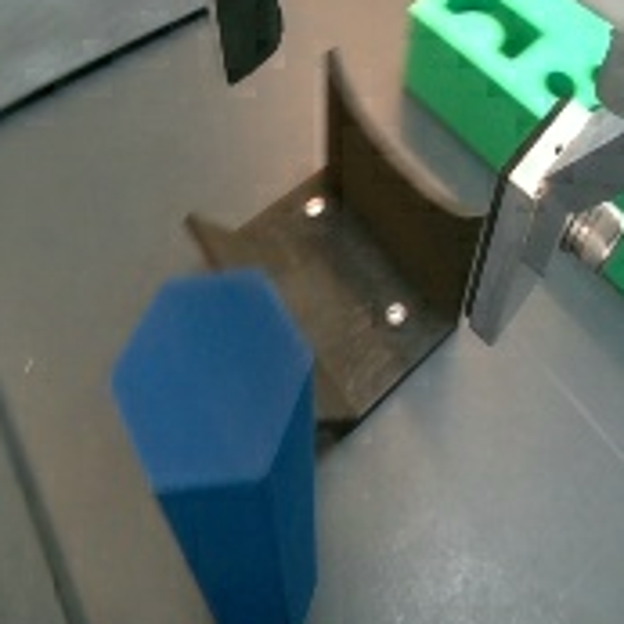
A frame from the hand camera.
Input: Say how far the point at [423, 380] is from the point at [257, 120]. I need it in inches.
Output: 7.4 inches
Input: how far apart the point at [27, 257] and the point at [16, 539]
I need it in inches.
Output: 5.6 inches
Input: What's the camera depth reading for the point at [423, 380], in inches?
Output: 12.2 inches
